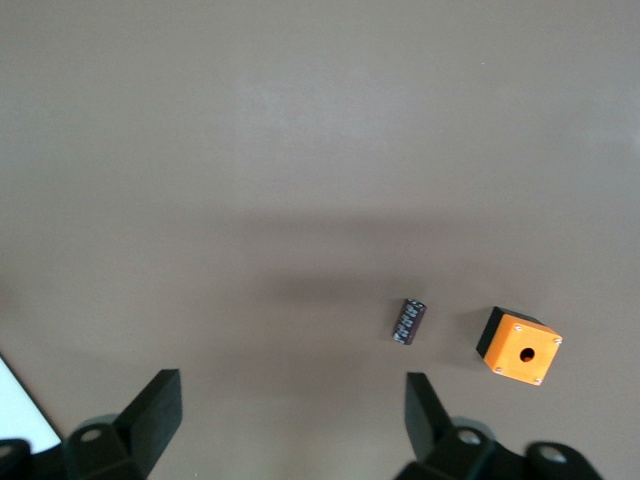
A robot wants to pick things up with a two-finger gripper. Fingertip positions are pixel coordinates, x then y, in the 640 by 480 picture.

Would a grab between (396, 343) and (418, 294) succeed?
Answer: Yes

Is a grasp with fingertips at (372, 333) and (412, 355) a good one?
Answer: No

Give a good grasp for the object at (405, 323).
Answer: [[380, 327], [435, 313]]

